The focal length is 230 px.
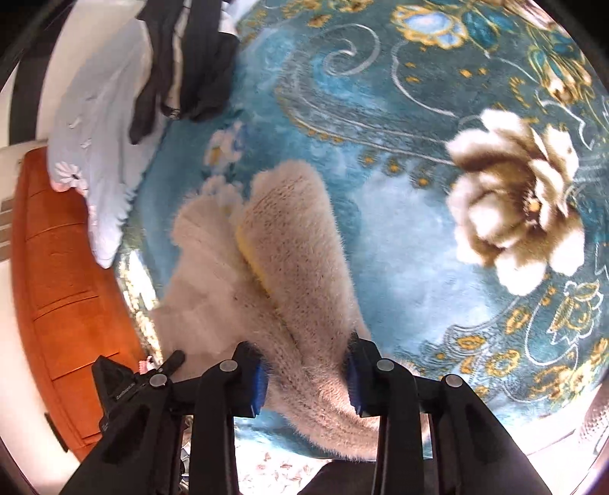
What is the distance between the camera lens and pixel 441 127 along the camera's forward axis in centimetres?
15.1

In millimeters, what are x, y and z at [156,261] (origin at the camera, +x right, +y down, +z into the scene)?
(-367, -1, 499)

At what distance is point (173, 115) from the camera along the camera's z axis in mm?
297

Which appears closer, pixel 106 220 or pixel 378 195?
pixel 378 195

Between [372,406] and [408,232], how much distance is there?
16.2 cm

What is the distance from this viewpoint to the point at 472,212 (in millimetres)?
152

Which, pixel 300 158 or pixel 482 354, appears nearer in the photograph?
pixel 482 354

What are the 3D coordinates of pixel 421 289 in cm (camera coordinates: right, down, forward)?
(10.6, 2.5, 19.1)

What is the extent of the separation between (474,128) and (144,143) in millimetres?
584

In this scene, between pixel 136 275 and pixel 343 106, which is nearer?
pixel 343 106

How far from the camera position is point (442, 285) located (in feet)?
0.588

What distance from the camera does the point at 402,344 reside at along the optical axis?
210mm

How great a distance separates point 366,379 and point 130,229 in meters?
0.781

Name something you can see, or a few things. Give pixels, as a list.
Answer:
- pale sheet (95, 152)

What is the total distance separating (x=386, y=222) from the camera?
0.199 metres

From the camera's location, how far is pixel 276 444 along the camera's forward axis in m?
0.372

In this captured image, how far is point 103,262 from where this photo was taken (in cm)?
68.4
